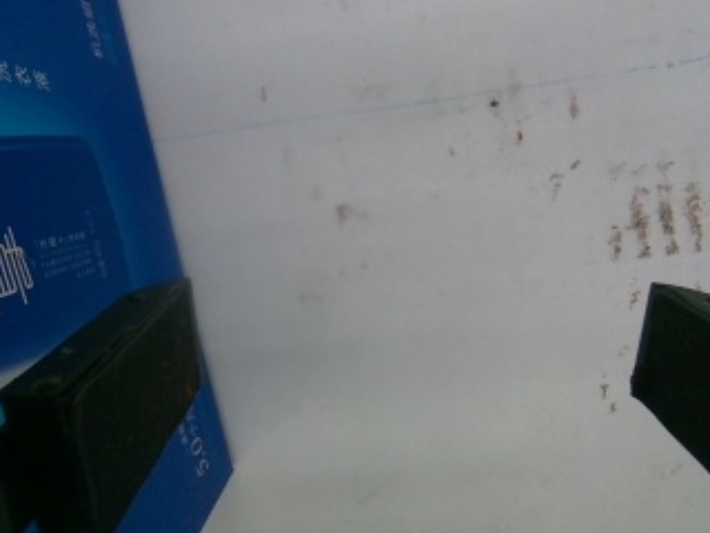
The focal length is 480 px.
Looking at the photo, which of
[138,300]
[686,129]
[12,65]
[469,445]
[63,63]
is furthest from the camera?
[469,445]

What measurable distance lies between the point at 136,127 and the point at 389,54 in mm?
105

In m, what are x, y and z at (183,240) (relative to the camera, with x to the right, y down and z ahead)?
(-0.076, -0.011, 0.216)

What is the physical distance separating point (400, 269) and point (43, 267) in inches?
5.18

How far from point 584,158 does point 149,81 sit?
0.183 m

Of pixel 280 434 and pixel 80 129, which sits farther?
pixel 280 434

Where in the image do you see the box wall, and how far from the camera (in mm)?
(9,223), 123 mm

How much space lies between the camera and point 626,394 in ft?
0.712

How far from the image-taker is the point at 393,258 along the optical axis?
0.211 metres

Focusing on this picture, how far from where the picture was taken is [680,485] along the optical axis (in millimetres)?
225

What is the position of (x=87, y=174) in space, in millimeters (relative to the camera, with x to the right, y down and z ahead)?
(-87, -30, 158)

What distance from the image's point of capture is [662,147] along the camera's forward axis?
193 millimetres

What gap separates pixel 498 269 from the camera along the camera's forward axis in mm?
209

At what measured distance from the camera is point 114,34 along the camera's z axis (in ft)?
0.617

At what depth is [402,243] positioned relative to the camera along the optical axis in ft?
0.686

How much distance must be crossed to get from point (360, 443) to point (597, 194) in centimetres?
15.6

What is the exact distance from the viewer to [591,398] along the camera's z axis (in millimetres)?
219

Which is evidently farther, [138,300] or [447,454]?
[447,454]
